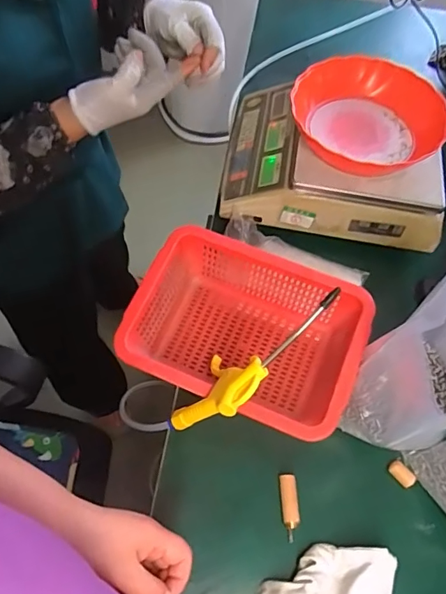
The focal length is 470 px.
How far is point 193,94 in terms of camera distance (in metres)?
1.732

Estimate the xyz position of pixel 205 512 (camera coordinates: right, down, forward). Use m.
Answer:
(-0.021, 0.254, 0.543)

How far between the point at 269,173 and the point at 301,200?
7.9 cm

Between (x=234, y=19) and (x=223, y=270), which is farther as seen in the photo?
(x=234, y=19)

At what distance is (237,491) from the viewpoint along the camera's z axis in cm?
55.0

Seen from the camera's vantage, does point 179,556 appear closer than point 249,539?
Yes

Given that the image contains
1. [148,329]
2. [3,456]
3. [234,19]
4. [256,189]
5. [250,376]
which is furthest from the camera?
[234,19]

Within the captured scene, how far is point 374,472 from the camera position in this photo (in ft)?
2.072

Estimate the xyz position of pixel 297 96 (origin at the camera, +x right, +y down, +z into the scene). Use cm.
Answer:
(10.2, -27.5, 67.0)

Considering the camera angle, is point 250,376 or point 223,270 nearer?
point 250,376

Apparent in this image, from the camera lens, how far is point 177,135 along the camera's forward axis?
74.58 inches

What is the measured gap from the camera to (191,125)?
6.089 ft

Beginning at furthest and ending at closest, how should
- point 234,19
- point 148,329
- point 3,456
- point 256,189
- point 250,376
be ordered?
point 234,19 > point 256,189 > point 148,329 > point 250,376 > point 3,456

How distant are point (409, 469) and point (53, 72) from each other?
2.003ft

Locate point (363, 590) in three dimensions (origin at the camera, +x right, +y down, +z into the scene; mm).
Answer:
(140, 294, 462)

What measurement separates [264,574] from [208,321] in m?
0.307

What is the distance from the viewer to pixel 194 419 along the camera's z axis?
51.7cm

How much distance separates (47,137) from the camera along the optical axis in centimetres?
51.9

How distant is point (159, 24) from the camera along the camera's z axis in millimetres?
545

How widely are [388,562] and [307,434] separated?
15.3 centimetres

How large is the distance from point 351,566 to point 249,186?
1.652ft

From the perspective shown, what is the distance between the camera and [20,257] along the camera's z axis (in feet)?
2.559

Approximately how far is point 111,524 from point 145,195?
5.902 feet
